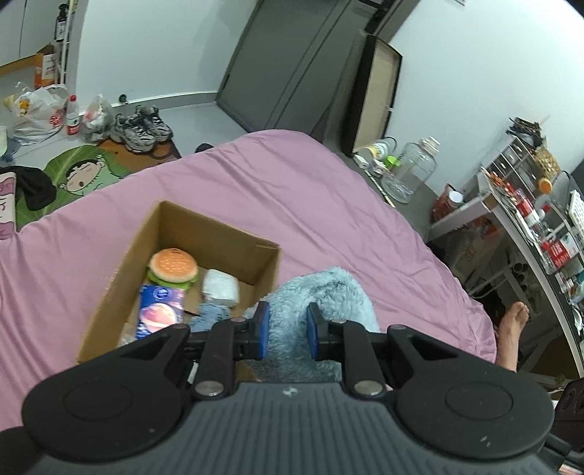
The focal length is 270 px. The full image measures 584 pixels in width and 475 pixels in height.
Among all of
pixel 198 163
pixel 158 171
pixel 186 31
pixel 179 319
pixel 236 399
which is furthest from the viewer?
pixel 186 31

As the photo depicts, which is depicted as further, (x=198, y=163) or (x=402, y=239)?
(x=402, y=239)

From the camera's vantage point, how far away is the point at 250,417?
51 millimetres

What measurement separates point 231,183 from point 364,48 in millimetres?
600

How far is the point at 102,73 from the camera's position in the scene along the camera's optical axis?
81.7cm

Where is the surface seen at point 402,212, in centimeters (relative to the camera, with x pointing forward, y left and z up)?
(77.3, -34.7, 9.7)

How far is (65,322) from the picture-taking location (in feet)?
0.74

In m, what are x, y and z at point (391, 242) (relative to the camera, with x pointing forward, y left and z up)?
(0.584, -0.231, 0.004)

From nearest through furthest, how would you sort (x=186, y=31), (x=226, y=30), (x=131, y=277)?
1. (x=131, y=277)
2. (x=186, y=31)
3. (x=226, y=30)

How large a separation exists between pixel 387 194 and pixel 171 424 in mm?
832

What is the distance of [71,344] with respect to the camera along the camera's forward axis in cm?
21.6

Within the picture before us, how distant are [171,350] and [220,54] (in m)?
1.66

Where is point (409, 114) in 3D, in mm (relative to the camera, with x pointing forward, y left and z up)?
(965, -504, 540)

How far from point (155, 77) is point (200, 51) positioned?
0.28 m

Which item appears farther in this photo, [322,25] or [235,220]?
[322,25]

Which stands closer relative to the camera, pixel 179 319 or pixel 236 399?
pixel 236 399

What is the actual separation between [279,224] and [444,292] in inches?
16.36

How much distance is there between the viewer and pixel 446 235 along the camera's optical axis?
1.04m

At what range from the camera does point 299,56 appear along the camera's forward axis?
1.12m

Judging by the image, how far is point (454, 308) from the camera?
54.5 cm

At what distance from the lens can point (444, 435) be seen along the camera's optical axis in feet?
0.13

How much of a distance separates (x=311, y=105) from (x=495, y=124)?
86.0 centimetres

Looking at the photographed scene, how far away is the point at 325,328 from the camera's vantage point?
0.11 m
